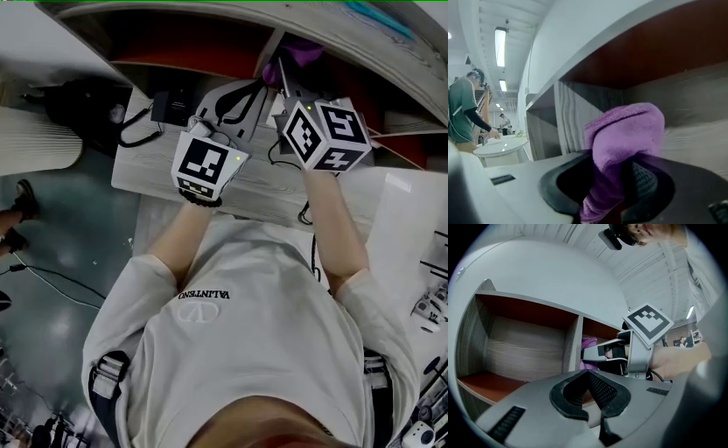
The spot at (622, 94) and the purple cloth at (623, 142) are 0.126 meters apart.
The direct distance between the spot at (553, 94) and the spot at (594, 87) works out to 0.072 meters.
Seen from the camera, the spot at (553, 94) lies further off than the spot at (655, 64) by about 0.082 meters.
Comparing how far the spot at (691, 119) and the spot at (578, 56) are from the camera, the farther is the spot at (691, 119).
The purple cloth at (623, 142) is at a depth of 0.083 meters.
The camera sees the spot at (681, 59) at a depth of 0.064 meters.
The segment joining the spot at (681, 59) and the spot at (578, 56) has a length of 0.108 meters.
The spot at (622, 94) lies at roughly 0.185 meters from the camera.
